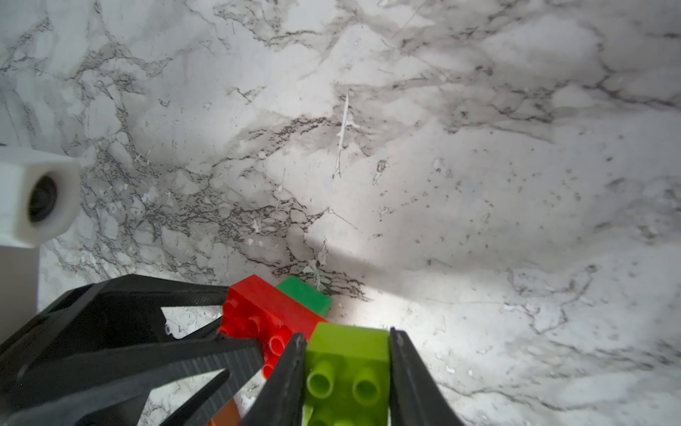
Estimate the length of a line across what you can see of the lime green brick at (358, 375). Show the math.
True size ≈ 2.7 cm
Edge pixels: (305, 374), (389, 376)
Size in the image = √((389 - 305)² + (376 - 374)²) = 84 px
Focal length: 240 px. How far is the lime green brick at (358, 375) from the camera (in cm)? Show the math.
Depth = focal length · true size / size in the image = 240 · 2.7 / 84 = 7.7 cm
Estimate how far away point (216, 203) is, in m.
0.184
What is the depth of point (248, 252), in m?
0.175
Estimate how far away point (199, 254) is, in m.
0.193
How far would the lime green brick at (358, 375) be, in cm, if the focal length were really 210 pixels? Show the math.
Depth = focal length · true size / size in the image = 210 · 2.7 / 84 = 6.8 cm
